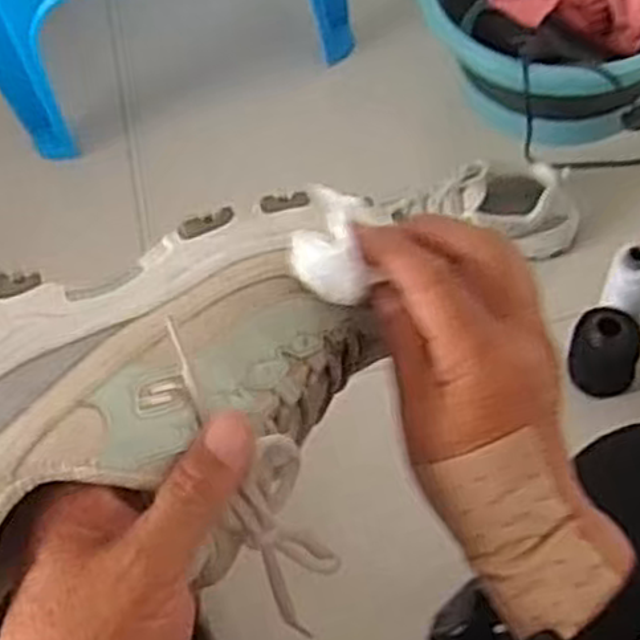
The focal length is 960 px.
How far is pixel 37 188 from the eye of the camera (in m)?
1.264

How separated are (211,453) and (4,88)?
3.276 ft

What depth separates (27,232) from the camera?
1.225 metres

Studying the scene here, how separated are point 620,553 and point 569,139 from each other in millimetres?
824

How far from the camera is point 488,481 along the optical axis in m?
0.350

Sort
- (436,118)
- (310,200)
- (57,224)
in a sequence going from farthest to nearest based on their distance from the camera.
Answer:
(436,118) > (57,224) > (310,200)

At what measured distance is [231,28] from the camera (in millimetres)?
1453

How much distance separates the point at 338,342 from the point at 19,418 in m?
0.131

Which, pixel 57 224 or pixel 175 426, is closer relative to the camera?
pixel 175 426

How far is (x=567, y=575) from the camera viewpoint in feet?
1.146

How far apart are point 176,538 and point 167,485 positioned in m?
0.019

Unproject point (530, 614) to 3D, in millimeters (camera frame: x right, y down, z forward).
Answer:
(77, 107, 353)

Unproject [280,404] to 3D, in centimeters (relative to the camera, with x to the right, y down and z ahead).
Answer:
(-1.5, 3.2, 37.8)

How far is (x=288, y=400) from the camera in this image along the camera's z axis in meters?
0.380

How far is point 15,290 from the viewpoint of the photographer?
1.186 ft

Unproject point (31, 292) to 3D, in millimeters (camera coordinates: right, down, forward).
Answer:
(-105, -11, 361)

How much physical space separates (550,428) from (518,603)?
64 millimetres

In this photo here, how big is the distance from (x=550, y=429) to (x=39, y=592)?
0.605 ft

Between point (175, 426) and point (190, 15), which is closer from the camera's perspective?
point (175, 426)

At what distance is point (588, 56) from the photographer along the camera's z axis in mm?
1183

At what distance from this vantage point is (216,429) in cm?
33.8

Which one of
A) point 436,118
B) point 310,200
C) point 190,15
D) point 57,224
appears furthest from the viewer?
point 436,118
